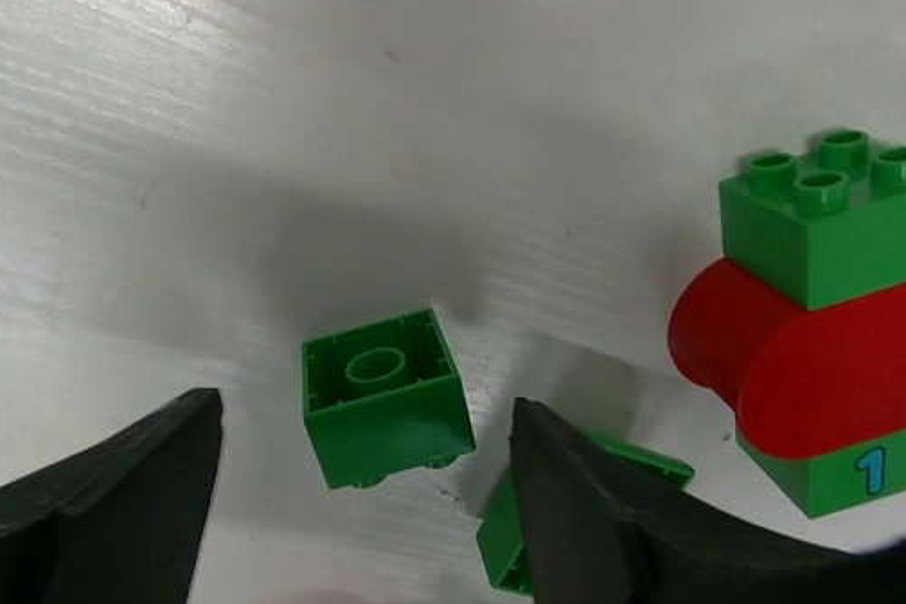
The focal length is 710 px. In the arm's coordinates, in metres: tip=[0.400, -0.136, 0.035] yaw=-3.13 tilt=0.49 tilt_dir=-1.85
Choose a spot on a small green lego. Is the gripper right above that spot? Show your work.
Small green lego: pixel (383, 401)
Where the gripper would land: (361, 410)
Gap right in the image ≈ 0.003 m
Gap up in the image ≈ 0.009 m
Image right, in the arm's axes = (cos(yaw), sin(yaw)) = (cos(-3.13), sin(-3.13)) = (-1.000, -0.012)
Image up, in the arm's axes = (-sin(yaw), cos(yaw)) = (0.012, -1.000)
Move = gap right · image right + gap up · image up = 0.003 · (-1.000, -0.012) + 0.009 · (0.012, -1.000) = (-0.003, -0.009) m
Target = tip + move = (0.400, -0.136) + (-0.003, -0.009) = (0.397, -0.145) m
Length of the move = √((-0.003)² + (-0.009)²) = 0.009 m
Lined up (within 0.02 m)? 0.009 < 0.02, so yes
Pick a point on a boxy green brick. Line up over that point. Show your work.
Boxy green brick: pixel (860, 216)
Where the gripper would land: (361, 410)
Gap right in the image ≈ 0.093 m
Gap up in the image ≈ 0.043 m
Image right, in the arm's axes = (cos(yaw), sin(yaw)) = (cos(-3.13), sin(-3.13)) = (-1.000, -0.012)
Image up, in the arm's axes = (-sin(yaw), cos(yaw)) = (0.012, -1.000)
Move = gap right · image right + gap up · image up = 0.093 · (-1.000, -0.012) + 0.043 · (0.012, -1.000) = (-0.092, -0.044) m
Target = tip + move = (0.400, -0.136) + (-0.092, -0.044) = (0.308, -0.180) m
Length of the move = √((-0.092)² + (-0.044)²) = 0.102 m
Lined up before moving (within 0.02 m)? 0.102 ≥ 0.02, so no
